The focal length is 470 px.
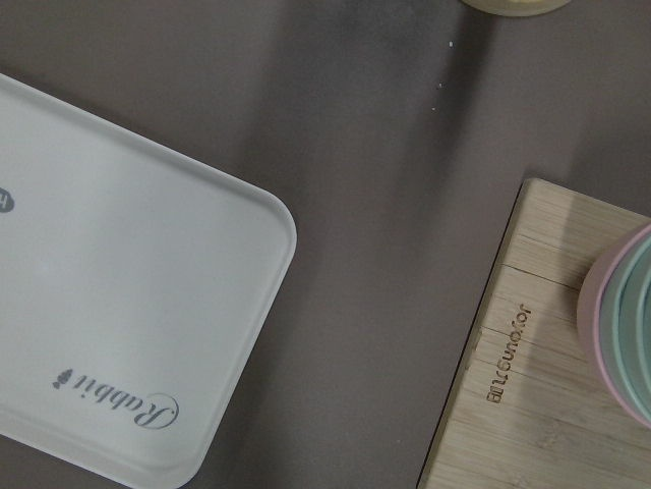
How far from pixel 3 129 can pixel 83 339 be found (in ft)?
0.512

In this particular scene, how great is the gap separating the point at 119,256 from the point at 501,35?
31.0 cm

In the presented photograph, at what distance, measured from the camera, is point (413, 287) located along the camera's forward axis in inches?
13.11

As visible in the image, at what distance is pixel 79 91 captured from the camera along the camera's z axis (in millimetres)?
326

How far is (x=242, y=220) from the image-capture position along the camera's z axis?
1.082ft

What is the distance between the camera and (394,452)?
1.097 feet

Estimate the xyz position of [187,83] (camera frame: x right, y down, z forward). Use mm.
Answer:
(-97, -111, 328)

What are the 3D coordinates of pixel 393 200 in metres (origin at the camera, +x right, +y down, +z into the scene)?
(0.047, -0.030, 0.332)

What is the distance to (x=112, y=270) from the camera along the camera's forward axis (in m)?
0.328

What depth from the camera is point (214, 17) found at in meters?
0.328

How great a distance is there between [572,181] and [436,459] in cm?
21.6

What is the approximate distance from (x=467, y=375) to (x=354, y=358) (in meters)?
0.078

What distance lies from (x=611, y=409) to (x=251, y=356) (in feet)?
0.830

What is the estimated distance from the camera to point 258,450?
0.332 metres

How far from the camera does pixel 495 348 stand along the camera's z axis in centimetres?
32.1

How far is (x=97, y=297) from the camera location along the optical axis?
328mm

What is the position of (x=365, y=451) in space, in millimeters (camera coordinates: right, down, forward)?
(28, 148, 334)

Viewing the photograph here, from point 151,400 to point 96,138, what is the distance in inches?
7.38
